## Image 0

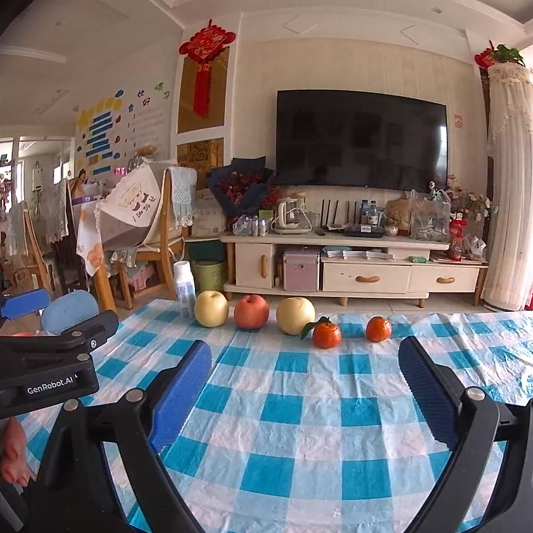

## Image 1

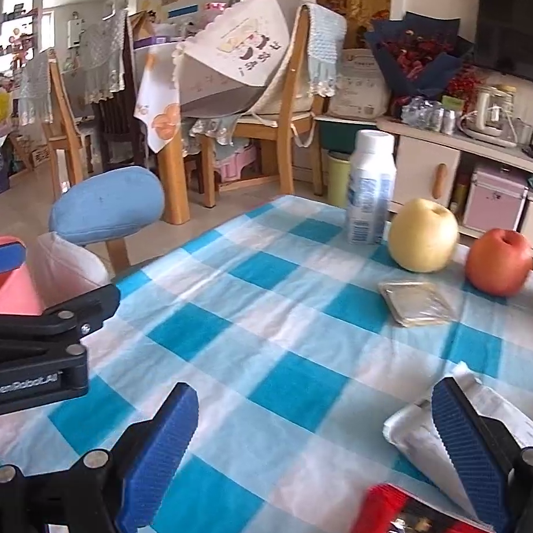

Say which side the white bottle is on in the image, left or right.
right
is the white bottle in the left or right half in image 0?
left
